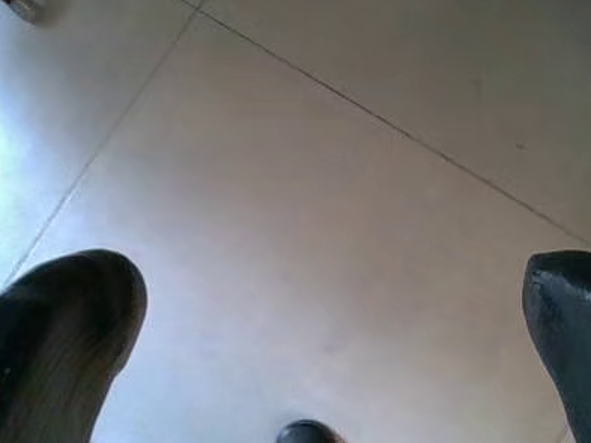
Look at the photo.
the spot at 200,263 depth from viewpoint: 658 mm
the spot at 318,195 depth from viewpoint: 650 mm
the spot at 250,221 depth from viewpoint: 657 mm
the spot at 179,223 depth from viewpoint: 668 mm
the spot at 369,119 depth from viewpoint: 652 mm
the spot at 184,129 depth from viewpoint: 681 mm
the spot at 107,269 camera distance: 92 mm
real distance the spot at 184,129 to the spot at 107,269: 606 mm
